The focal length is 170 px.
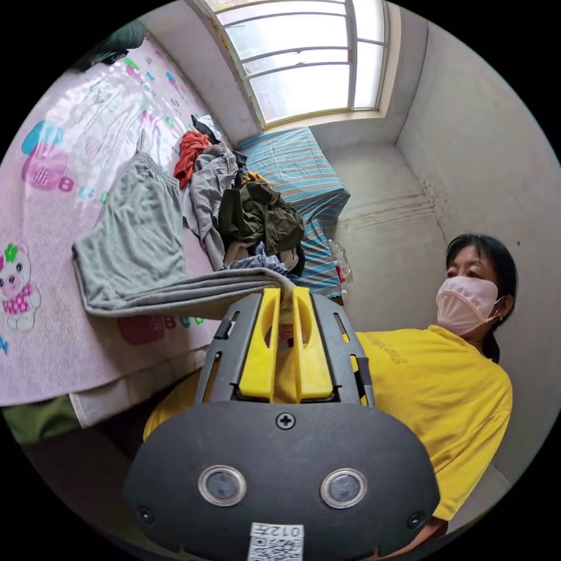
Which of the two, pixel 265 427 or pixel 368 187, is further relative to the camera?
pixel 368 187

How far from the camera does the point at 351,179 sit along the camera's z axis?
250.6cm

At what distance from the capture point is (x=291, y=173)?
1915 millimetres

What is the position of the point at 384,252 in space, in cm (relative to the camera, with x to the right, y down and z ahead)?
(159.3, -45.8, 236.8)

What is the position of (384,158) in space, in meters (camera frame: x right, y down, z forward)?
(1.921, -2.287, 2.413)

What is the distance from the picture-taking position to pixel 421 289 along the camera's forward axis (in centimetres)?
219.0

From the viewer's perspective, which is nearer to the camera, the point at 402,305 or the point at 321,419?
the point at 321,419

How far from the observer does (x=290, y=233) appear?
1.394 m

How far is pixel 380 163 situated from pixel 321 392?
144.91 inches

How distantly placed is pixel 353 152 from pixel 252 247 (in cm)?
288.6

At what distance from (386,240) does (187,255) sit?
2704 mm

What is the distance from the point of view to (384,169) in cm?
240.5

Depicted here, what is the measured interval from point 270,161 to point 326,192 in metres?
0.873

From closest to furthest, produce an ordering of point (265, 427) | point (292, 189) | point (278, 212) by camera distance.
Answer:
1. point (265, 427)
2. point (278, 212)
3. point (292, 189)

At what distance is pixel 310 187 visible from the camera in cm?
185.0

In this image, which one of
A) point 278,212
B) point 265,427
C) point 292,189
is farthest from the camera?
point 292,189

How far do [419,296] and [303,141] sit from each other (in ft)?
9.334

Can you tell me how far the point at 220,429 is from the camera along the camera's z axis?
41 millimetres

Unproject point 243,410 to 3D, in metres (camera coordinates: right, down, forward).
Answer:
(-0.013, 0.044, 0.047)

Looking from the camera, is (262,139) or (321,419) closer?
(321,419)

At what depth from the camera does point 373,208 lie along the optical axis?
2425 millimetres

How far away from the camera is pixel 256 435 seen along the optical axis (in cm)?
4.0

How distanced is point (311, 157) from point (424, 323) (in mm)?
2963
